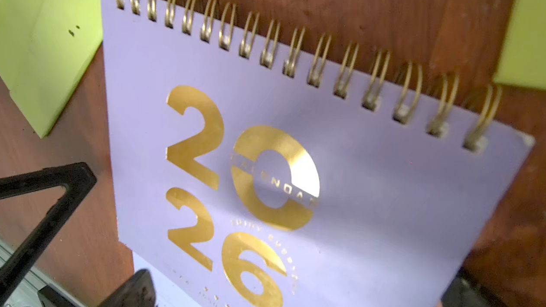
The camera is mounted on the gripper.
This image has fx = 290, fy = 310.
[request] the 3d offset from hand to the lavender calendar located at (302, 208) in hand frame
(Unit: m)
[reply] 0.001m to the left; 0.015m up; 0.017m forward.
